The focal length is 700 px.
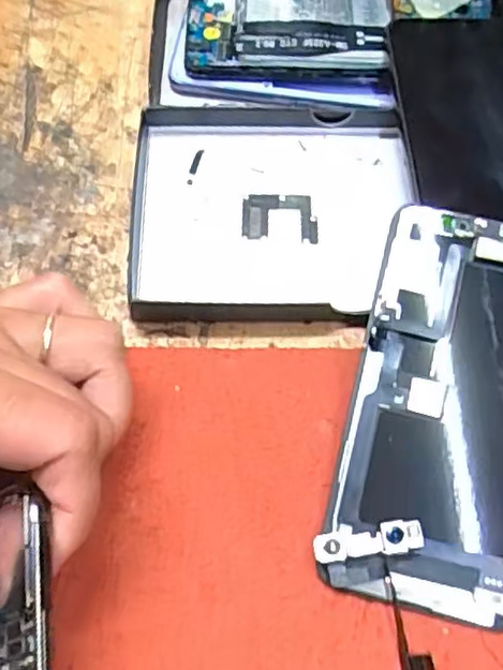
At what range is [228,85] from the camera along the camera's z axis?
326 mm

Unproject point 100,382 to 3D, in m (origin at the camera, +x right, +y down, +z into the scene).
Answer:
(-0.048, 0.015, 0.227)

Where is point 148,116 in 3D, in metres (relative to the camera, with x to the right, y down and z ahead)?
(-0.046, -0.099, 0.315)

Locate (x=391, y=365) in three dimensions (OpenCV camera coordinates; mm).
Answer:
(50, 11, 248)

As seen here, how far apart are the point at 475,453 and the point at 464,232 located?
8.1 cm

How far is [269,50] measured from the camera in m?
0.324

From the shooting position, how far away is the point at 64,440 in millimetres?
190

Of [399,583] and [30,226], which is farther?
[30,226]

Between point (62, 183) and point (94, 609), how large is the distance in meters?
0.179

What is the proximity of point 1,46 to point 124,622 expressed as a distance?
27.8 centimetres

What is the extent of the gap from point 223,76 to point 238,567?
8.61 inches

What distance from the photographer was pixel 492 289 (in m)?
0.253

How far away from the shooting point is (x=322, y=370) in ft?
0.882

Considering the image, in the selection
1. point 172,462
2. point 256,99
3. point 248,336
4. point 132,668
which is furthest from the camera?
point 256,99

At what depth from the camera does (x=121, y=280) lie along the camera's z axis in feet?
0.962

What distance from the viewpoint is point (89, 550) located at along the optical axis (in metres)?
0.238

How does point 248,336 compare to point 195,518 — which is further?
point 248,336

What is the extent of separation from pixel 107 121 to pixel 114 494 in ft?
0.590

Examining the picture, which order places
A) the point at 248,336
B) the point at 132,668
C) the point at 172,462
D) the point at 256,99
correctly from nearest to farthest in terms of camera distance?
the point at 132,668, the point at 172,462, the point at 248,336, the point at 256,99

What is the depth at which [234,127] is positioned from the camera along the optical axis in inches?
12.50

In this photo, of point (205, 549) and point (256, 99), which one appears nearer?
point (205, 549)

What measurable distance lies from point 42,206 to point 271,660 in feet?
0.670

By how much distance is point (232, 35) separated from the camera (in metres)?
0.328
